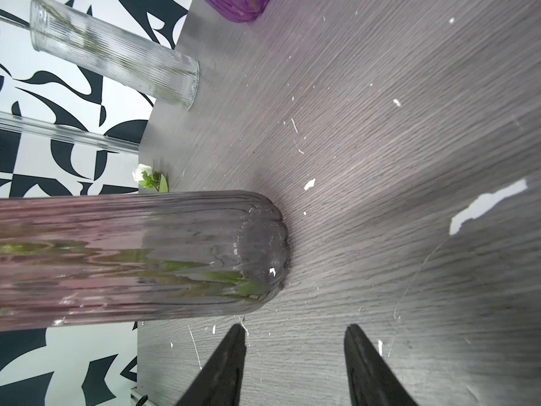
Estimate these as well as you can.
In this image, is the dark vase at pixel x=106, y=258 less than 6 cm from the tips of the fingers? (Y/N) N
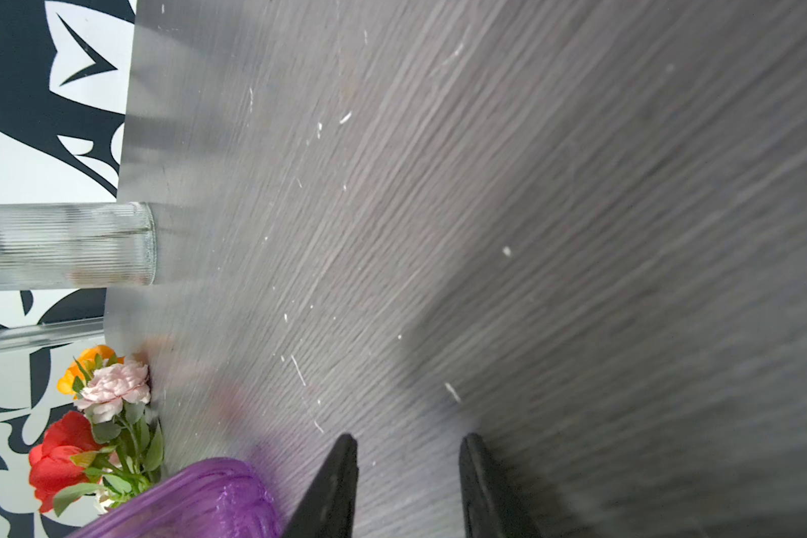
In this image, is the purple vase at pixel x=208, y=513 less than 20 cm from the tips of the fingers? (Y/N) Y
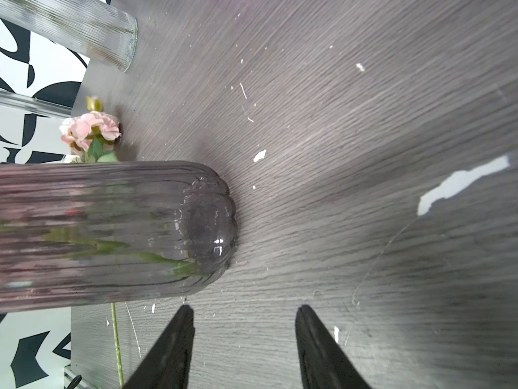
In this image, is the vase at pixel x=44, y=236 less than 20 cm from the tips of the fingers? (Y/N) Y
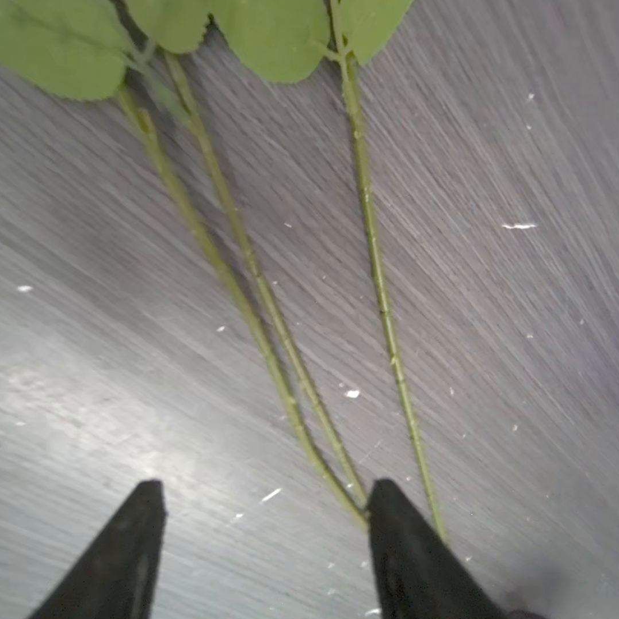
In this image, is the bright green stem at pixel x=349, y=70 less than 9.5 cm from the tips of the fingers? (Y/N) N
